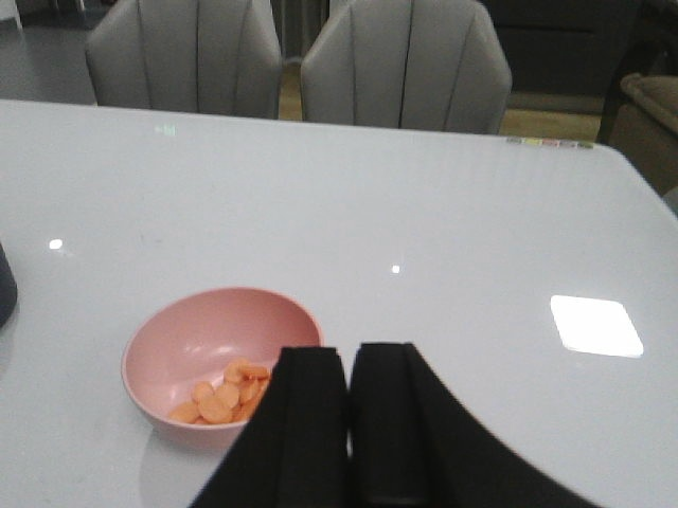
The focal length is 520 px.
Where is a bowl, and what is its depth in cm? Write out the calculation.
Location: (184, 346)
Endpoints: (151, 423), (270, 291)
Size in the image = √((270 − 151)² + (423 − 291)²) = 178 px
Actual size ≈ 13.1 cm
Depth = focal length × actual size ÷ size in the image = 520 × 13.1 ÷ 178 = 38.3 cm
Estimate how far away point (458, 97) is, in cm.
118.3
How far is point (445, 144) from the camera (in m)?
0.819
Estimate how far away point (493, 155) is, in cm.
78.7
